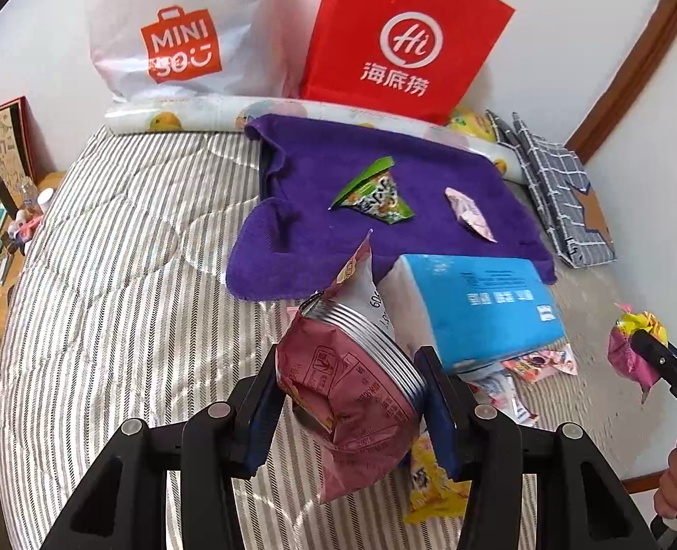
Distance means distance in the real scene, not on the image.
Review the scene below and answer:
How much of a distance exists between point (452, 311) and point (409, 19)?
0.355m

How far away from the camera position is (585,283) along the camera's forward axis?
37.9cm

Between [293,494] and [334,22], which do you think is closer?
[293,494]

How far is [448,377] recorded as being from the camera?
88 mm

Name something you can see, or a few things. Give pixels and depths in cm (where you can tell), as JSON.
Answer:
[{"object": "striped mattress", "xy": [114, 295], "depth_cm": 19.2}, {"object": "maroon snack bag", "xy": [347, 399], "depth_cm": 8.3}, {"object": "purple towel", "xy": [396, 176]}, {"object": "pale pink packet", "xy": [468, 213], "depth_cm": 32.7}, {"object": "green packet", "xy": [376, 193], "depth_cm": 27.4}]

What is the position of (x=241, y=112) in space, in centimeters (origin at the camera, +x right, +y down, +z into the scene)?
(-11.4, -18.6, 30.3)

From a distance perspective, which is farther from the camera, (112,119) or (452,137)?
(452,137)

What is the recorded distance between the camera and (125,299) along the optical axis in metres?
0.193

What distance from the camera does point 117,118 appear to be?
260 mm

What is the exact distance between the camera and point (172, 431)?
0.224 ft

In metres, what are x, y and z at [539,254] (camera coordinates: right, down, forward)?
(0.246, -0.026, 0.317)

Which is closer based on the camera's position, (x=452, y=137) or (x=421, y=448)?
(x=421, y=448)

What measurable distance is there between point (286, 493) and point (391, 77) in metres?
0.464

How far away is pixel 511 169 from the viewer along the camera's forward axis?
0.444m

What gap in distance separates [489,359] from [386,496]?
0.391 ft

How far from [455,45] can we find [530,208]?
29.9cm

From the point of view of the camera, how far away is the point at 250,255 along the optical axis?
206mm

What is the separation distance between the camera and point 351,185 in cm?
27.7
